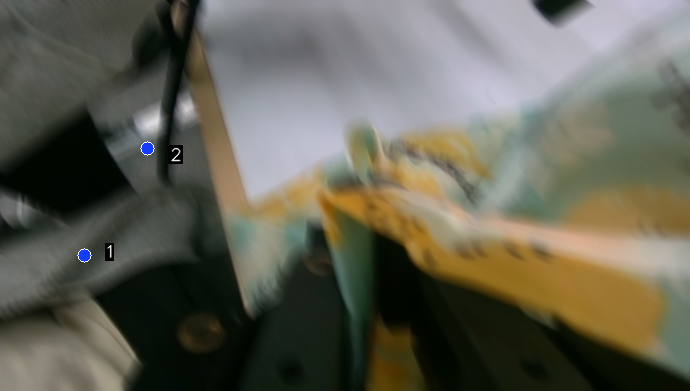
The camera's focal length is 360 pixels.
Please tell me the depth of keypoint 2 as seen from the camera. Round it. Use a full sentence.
In camera coordinates, keypoint 2 has a depth of 108 cm.
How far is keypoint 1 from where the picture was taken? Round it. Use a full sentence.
Measured from the camera, keypoint 1 is 24 cm away.
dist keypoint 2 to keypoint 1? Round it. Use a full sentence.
Keypoint 1 lies at a distance from keypoint 2 of about 96 cm.
